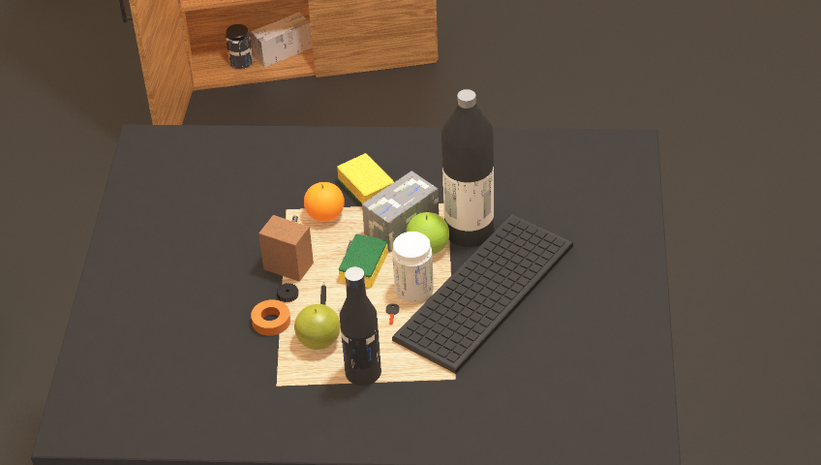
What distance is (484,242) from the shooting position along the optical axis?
2.975 meters

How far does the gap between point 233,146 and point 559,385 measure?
0.840 metres

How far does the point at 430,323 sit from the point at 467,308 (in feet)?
0.229

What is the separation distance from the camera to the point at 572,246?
9.765 feet

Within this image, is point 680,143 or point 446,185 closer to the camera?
point 446,185

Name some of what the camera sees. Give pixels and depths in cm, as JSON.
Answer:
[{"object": "sponge", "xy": [363, 177], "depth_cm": 307.4}, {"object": "box", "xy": [286, 248], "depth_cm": 289.8}]

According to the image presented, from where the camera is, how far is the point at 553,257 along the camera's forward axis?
2943mm

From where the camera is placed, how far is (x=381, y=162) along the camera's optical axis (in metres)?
3.159

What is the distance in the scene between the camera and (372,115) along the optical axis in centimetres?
470.0

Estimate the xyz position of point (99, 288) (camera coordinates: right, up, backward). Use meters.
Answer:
(-0.543, -0.097, -2.952)

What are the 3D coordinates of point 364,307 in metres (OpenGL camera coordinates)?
(-0.072, -0.118, -2.661)

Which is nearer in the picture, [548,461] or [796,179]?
[548,461]

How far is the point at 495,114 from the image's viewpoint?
4683mm

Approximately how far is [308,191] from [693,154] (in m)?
1.784

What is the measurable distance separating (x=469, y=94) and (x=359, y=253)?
0.352m

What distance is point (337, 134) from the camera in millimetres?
3221

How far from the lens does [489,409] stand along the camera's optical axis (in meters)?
2.723
